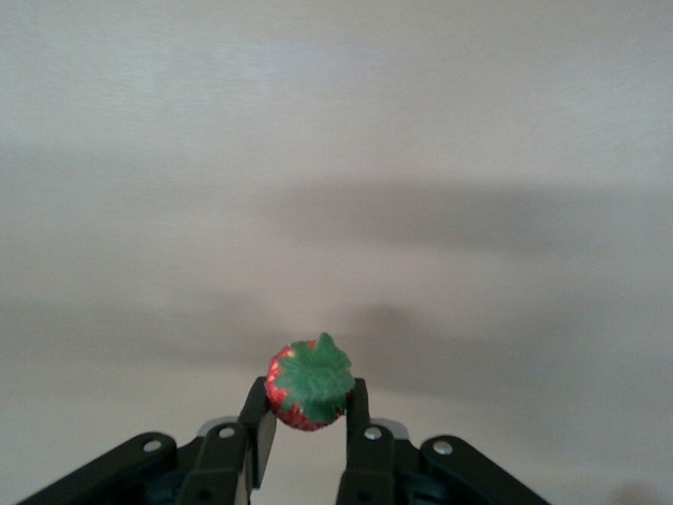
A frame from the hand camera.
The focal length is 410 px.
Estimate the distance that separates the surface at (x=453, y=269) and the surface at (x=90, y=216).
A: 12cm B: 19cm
B
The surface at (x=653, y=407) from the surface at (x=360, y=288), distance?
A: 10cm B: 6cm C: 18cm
C
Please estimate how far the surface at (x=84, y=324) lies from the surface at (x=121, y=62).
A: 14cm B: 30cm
A
